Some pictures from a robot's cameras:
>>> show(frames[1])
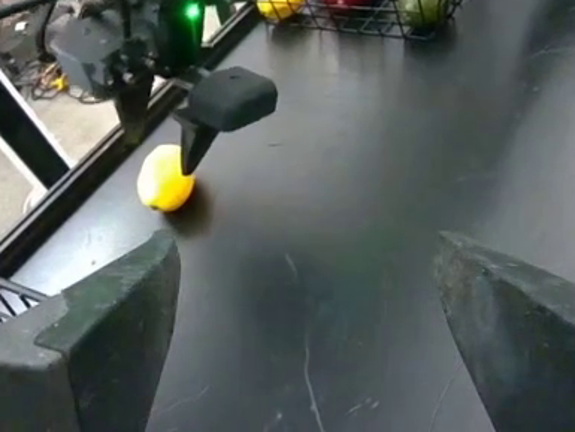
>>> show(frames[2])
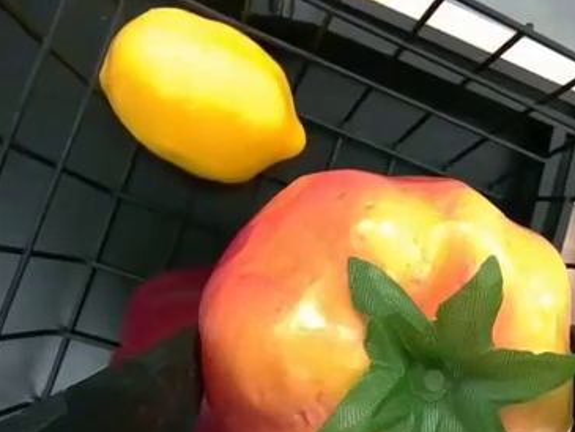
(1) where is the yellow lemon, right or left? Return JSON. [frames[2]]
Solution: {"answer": "left"}
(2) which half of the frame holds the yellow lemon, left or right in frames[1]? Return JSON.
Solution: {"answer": "left"}
